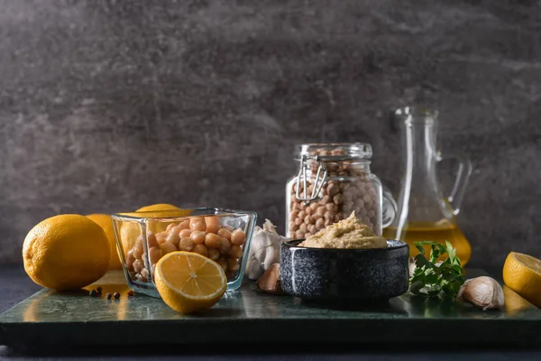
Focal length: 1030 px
Prompt: Under 40 centimetres from the camera, the glass bowl of chickpeas at x=181, y=236? Answer yes or no.
Response: no

Prompt: How far are the stone mortar bowl at x=344, y=273 and the yellow lemon behind jar at x=66, y=252 from each other? Round it. Say it as you would aloud.
Response: twenty-seven centimetres

Prompt: Which sits in front relative to the camera, the halved lemon at x=189, y=282 or the glass oil carafe at x=426, y=189?
Response: the halved lemon

Prompt: From the camera, how far is the yellow lemon behind jar at x=66, y=252? Round it. Say it as you would aloud.
Response: ninety-six centimetres

Prompt: Measure how far the halved lemon at x=189, y=282 and the glass oil carafe at x=426, y=189 are from each other. Round it. Say it as you would aloud.
Response: thirty-three centimetres

Prompt: Let me know the depth of the surface at x=322, y=288. Round it. Say it as you would aloud.
Response: eighty-eight centimetres

